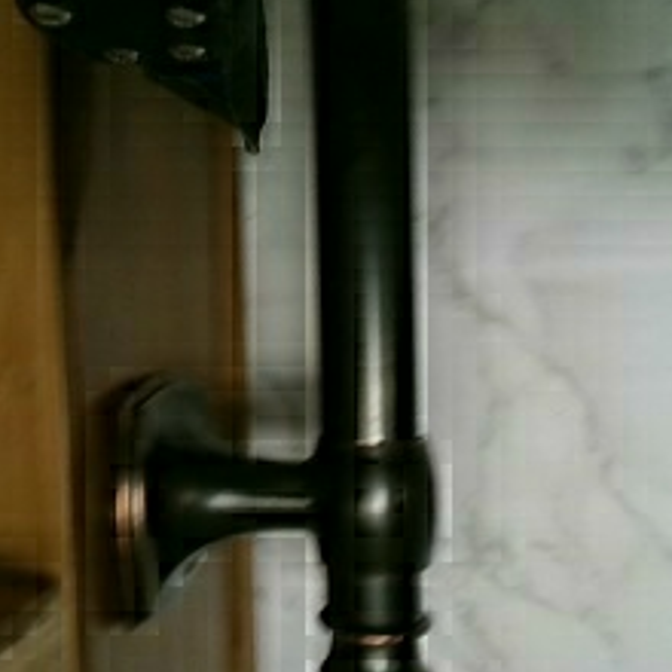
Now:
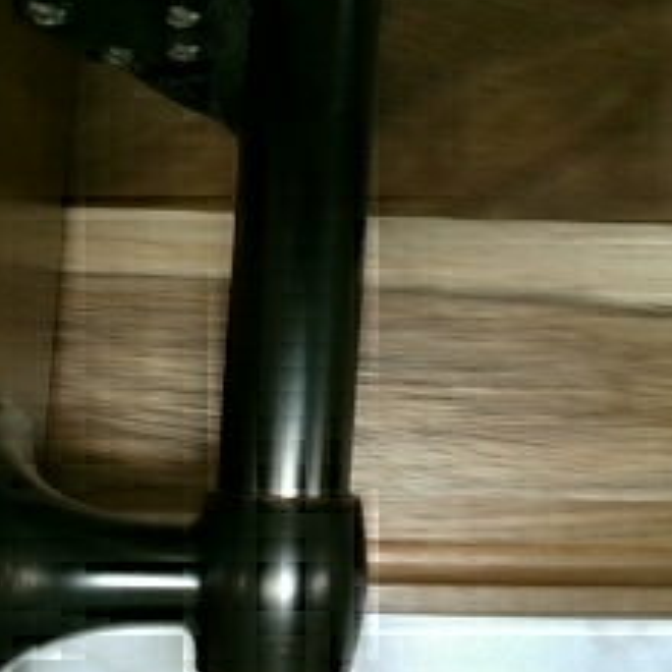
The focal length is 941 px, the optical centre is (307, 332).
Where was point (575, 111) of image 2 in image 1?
out of view
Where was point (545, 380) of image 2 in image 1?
out of view
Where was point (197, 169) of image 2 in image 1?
out of view
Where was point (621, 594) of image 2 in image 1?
out of view
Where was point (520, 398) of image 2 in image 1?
out of view
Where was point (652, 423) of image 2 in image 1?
out of view
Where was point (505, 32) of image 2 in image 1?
out of view
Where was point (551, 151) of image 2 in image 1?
out of view
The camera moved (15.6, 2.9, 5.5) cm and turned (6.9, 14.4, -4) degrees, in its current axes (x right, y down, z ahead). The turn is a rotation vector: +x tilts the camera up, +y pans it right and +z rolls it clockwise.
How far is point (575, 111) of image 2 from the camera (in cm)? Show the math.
Match in image 1: out of view, so can't triangulate
Depth ≈ 21.6 cm
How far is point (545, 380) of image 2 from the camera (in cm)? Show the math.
Match in image 1: out of view, so can't triangulate
Depth ≈ 21.3 cm
